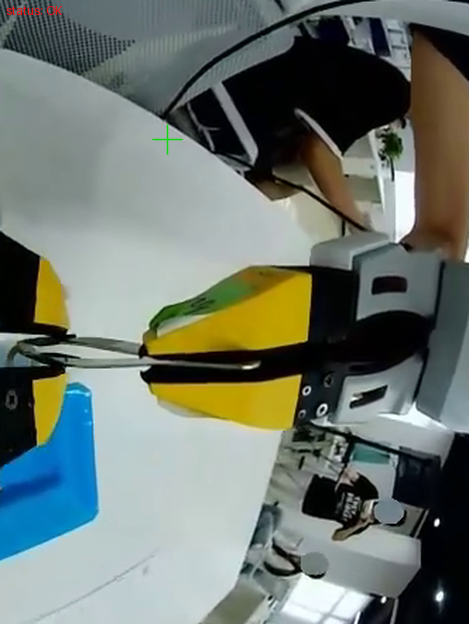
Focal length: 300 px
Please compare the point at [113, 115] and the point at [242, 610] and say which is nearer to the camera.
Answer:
the point at [113, 115]
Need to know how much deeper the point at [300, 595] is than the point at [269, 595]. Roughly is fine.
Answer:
1.1m
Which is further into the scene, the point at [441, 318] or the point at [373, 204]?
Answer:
the point at [373, 204]
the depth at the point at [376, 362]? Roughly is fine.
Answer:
0.1m
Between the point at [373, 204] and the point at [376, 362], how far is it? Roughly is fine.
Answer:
4.2m
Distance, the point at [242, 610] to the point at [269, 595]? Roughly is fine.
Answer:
0.3m
